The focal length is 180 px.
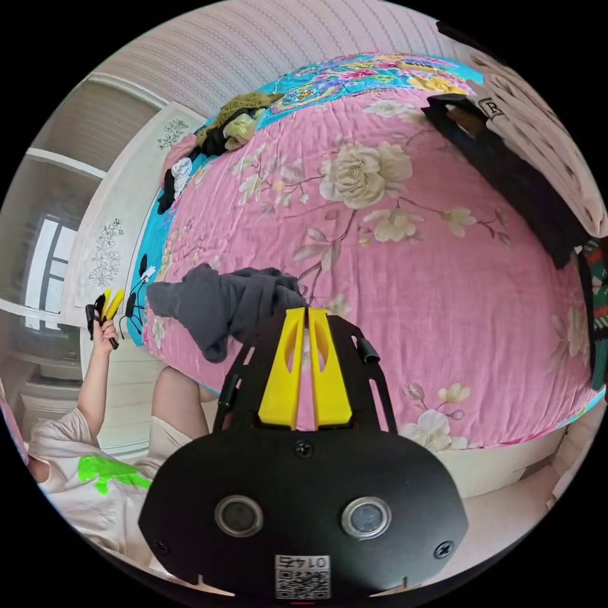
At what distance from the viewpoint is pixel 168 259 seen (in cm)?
47.6

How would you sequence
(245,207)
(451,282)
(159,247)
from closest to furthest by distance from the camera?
(451,282)
(245,207)
(159,247)

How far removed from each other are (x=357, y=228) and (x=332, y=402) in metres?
0.21

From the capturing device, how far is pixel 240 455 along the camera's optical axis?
0.04m

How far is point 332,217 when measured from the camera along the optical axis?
0.23 m

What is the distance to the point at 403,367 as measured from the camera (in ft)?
0.54

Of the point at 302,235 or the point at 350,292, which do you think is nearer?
the point at 350,292

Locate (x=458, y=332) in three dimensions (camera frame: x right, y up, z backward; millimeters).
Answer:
(158, -24, -140)

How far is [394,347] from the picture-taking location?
6.74 inches

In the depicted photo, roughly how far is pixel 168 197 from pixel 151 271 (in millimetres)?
396

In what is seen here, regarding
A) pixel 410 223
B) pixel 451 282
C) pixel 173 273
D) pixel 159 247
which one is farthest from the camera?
pixel 159 247

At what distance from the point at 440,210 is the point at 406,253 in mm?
78

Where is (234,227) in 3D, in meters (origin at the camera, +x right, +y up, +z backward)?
(-0.143, 0.166, -0.323)

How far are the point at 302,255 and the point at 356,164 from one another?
18.2 centimetres

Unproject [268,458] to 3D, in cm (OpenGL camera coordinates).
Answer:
(-1.1, -4.4, -4.0)

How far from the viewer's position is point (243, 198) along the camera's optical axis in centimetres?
32.9

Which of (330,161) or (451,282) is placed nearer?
(451,282)

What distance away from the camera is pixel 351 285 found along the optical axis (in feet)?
0.67

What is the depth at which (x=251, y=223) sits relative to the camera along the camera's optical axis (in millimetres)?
304

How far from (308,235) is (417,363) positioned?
0.712 ft

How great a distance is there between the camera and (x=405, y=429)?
154mm

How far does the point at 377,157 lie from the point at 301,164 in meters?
0.15
